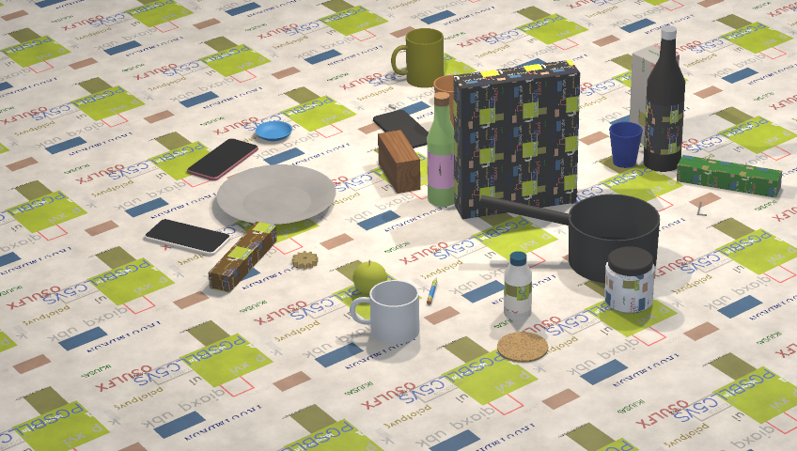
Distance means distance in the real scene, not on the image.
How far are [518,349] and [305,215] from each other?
0.602 metres

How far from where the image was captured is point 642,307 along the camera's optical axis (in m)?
3.689

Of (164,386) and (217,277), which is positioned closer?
(164,386)

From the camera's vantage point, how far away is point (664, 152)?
4114mm

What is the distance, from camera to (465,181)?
395.0 centimetres

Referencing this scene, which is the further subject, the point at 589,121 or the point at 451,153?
the point at 589,121

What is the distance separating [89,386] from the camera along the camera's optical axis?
3.537m

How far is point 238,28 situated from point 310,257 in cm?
105.1

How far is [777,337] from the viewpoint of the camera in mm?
3620

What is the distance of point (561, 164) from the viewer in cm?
398.5

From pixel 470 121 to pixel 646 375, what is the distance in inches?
25.45

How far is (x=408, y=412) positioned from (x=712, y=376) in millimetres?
532

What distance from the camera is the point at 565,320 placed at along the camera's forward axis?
144.90 inches

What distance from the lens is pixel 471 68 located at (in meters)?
4.554

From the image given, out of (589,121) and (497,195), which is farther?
(589,121)

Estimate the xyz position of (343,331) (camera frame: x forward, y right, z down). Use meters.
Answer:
(3.667, -0.099, 0.189)

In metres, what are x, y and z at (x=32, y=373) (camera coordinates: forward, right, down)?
(3.574, -0.639, 0.259)
